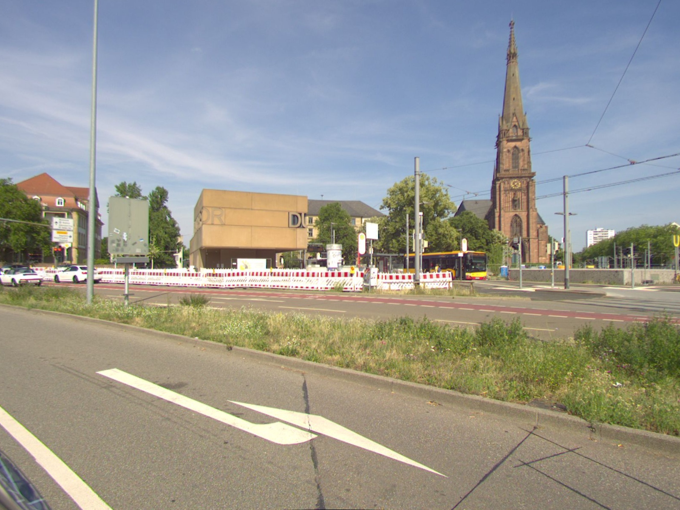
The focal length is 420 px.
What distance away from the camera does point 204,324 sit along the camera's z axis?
971cm

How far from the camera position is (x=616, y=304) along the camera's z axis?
17597 mm

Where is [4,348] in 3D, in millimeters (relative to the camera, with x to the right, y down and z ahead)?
(-5953, 1604, 7479)

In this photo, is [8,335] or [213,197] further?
[213,197]

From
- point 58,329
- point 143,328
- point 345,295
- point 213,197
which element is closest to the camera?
point 143,328

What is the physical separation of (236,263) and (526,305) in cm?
2866

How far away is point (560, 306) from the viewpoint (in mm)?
16052

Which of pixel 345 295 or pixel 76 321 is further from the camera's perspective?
pixel 345 295

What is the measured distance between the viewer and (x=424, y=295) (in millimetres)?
20938

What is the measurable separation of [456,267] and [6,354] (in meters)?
38.9

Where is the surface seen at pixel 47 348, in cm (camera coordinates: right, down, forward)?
(-504, 157, 729)

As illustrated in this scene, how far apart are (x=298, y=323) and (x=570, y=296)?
1845 cm

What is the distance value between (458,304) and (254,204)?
955 inches

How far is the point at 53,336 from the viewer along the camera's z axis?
8.72 m

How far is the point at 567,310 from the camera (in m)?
14.4

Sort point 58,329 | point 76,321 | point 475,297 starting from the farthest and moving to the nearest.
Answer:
point 475,297, point 76,321, point 58,329

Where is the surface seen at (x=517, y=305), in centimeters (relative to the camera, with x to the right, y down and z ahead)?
(676, 187, 1621)

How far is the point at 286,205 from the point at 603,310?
27.5 metres

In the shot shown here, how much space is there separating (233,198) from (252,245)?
13.9 feet

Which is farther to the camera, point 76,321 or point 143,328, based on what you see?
point 76,321

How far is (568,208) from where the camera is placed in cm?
2725

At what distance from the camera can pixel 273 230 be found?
122 feet

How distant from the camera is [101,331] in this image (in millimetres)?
9105
